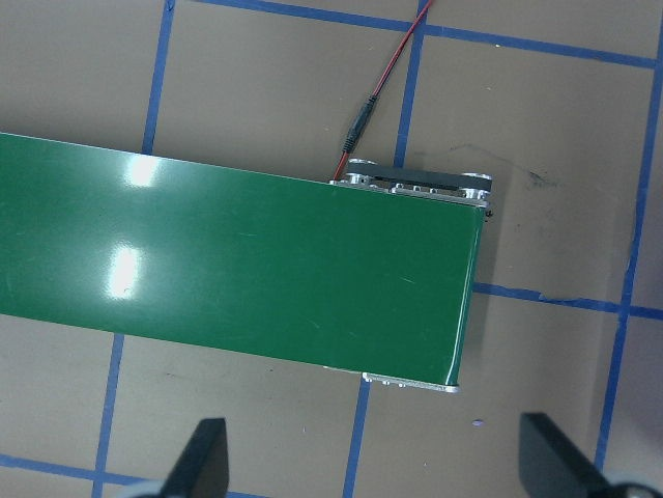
How far does the camera sit from the point at (303, 110) in centimeters? Number only.
46.3
What's the distance to the point at (318, 70) from the camera position in centimeters? Number only.
46.2
Can you estimate how far the point at (236, 430) is from the point at (303, 110) in centimeters? Number only.
31.8
